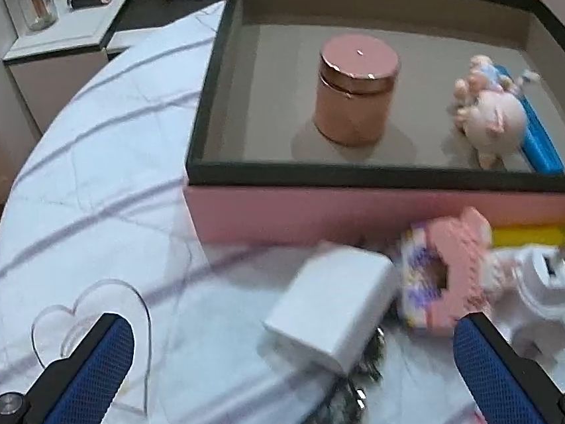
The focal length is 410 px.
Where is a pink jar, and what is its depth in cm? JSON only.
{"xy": [359, 65], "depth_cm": 21.1}
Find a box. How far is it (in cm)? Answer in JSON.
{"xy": [267, 179], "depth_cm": 17.1}
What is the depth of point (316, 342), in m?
0.154
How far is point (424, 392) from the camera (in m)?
0.165
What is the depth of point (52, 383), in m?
0.072
